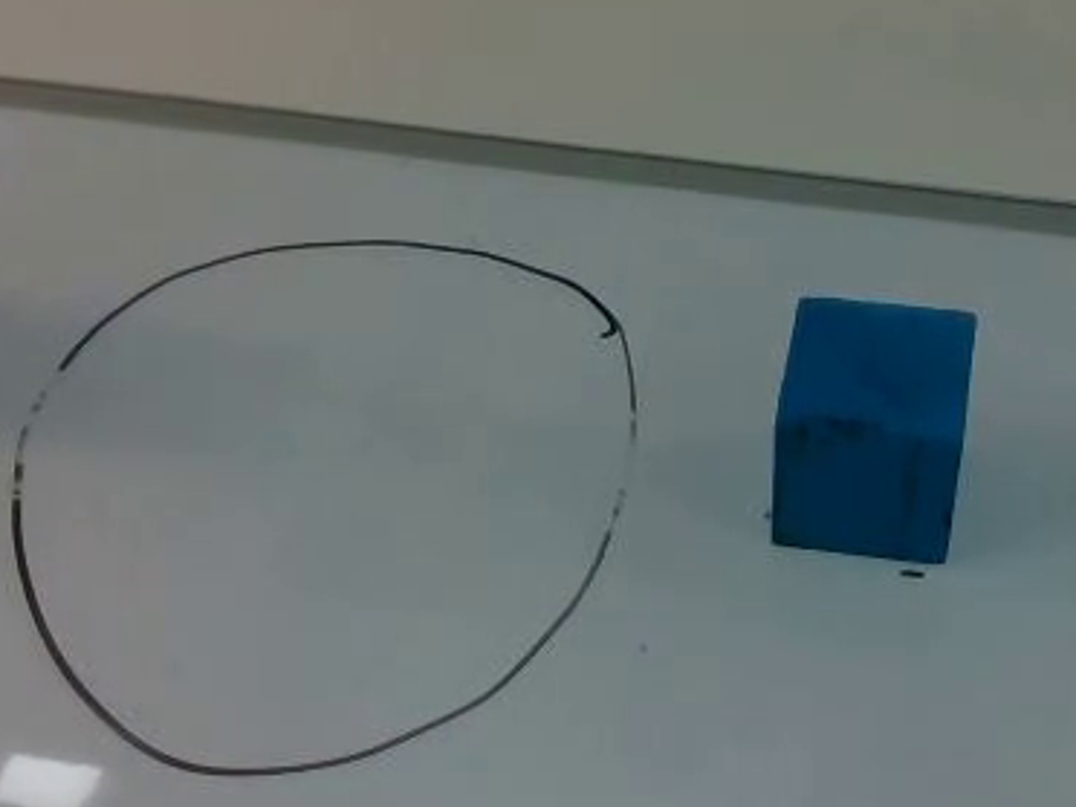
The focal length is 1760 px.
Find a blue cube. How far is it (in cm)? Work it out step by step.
Pixel: (874, 429)
Opposite edges: (853, 554), (886, 305)
Size in pixels = sqrt((886 - 853)^2 + (554 - 305)^2) = 251 px
Real size ≈ 6.8 cm
Distance = focal length * real size / size in pixels = 1760 * 6.8 / 251 = 47.7 cm
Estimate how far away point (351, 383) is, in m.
0.533
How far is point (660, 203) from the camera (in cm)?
58.7
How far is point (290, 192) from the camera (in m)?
0.593
